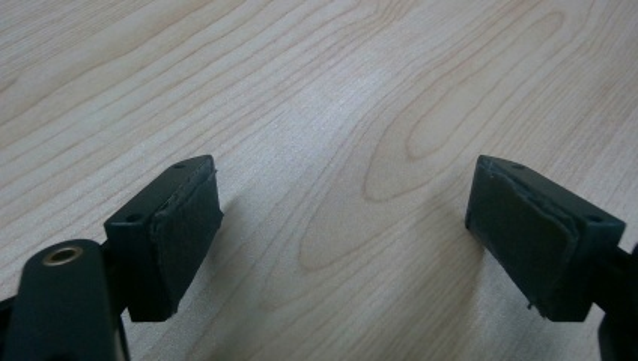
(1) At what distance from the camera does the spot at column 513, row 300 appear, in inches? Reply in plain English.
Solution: The spot at column 513, row 300 is at a depth of 3.9 inches.
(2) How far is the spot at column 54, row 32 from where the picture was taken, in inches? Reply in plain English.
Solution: Looking through the camera, the spot at column 54, row 32 is about 5.2 inches away.
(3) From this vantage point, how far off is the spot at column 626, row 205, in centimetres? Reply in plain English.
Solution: The range from the camera to the spot at column 626, row 205 is 11.1 centimetres.
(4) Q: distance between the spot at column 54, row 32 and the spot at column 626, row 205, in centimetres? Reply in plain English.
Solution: The straight-line distance between the spot at column 54, row 32 and the spot at column 626, row 205 is 22.7 centimetres.
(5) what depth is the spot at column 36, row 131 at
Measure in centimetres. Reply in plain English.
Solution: From the lens, the spot at column 36, row 131 is about 11.3 centimetres away.
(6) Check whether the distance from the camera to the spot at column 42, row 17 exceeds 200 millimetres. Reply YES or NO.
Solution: NO
